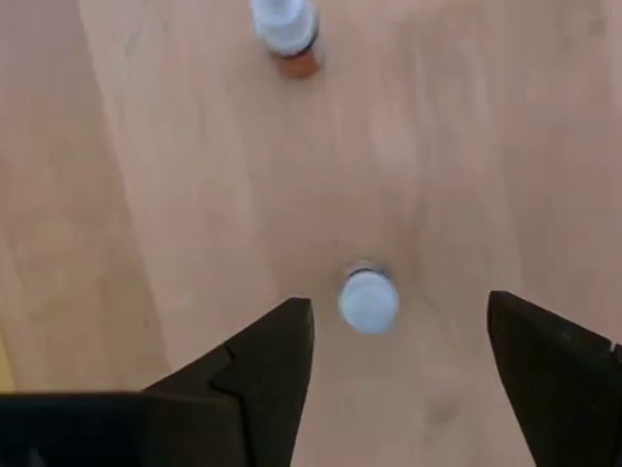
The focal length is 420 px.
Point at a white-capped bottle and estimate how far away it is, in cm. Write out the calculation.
Position in the image: (367, 299)
Edge pixels: (341, 288), (397, 310)
Apparent size = sqrt((397 - 341)^2 + (310 - 288)^2) = 60 px
Physical size ≈ 1.8 cm
Distance from the camera = focal length * physical size / apparent size = 420 * 1.8 / 60 = 12.6 cm
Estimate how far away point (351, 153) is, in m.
0.154
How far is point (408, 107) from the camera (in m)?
0.153
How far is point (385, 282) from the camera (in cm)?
12.6
